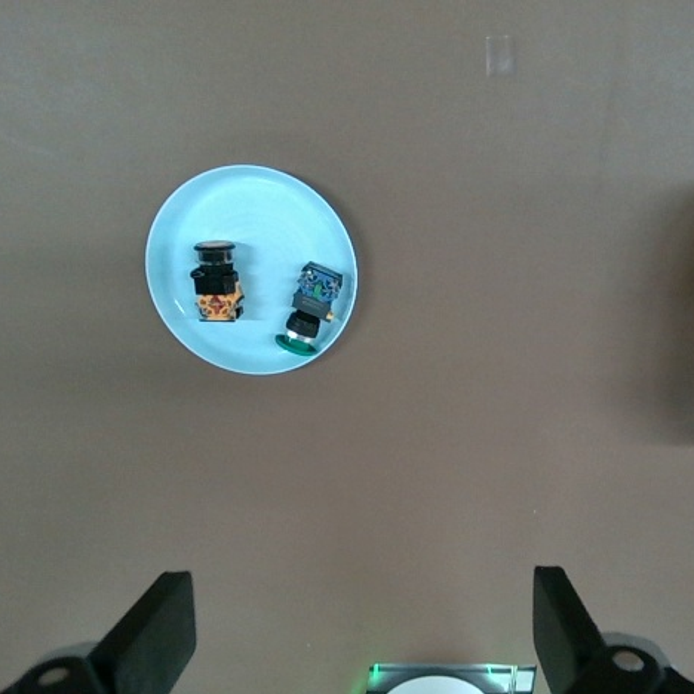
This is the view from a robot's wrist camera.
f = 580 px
you're the gripper. is the plate near column 282, row 226 less than 20 cm from your fingertips? -> Nope
